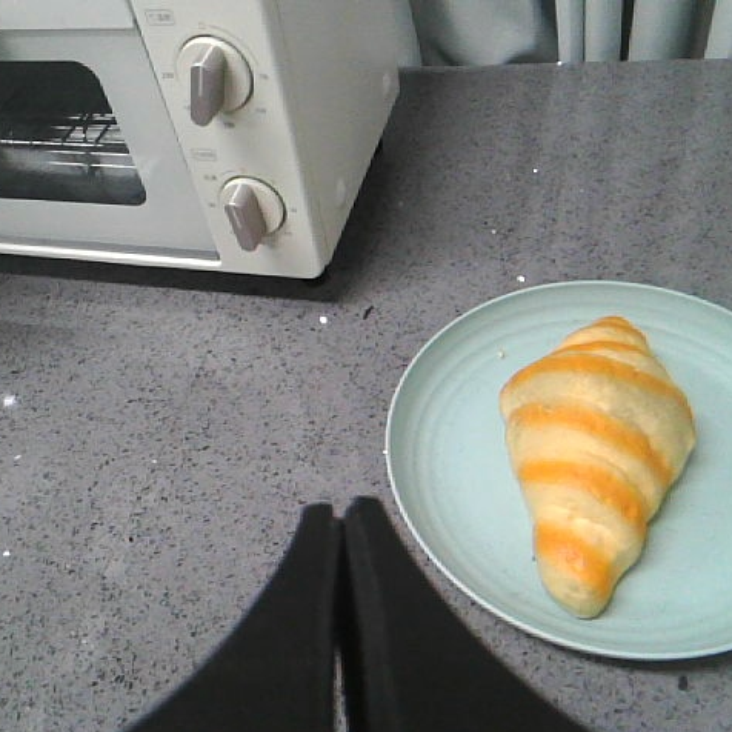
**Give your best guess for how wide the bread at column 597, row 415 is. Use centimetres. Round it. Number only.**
8

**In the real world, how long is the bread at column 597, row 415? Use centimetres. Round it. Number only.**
11

